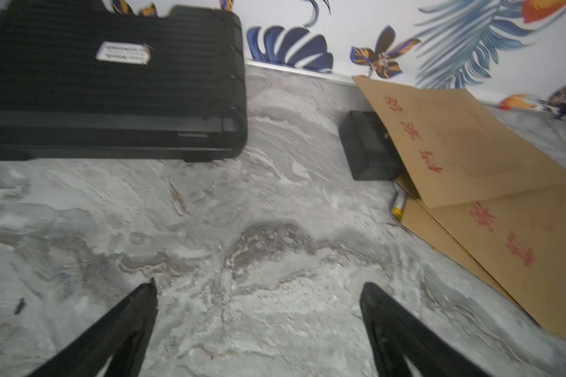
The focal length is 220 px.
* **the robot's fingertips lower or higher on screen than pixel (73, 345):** higher
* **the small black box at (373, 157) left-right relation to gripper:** right
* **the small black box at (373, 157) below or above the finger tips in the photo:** above
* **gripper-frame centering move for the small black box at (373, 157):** right by 17.0 cm and down by 3.5 cm
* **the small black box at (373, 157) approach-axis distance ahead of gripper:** 23.3 cm
